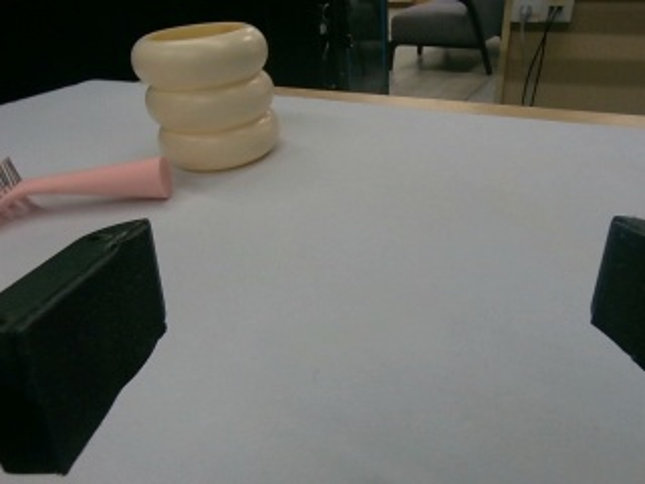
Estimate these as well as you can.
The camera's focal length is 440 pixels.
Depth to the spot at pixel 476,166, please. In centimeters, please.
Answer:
32.2 cm
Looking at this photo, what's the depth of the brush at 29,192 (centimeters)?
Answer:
31.8 cm
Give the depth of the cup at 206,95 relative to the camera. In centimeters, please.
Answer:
32.7 cm
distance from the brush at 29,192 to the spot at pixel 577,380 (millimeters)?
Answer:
353 mm
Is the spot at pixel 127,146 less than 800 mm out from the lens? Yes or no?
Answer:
yes
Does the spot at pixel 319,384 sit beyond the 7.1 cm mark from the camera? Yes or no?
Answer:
yes
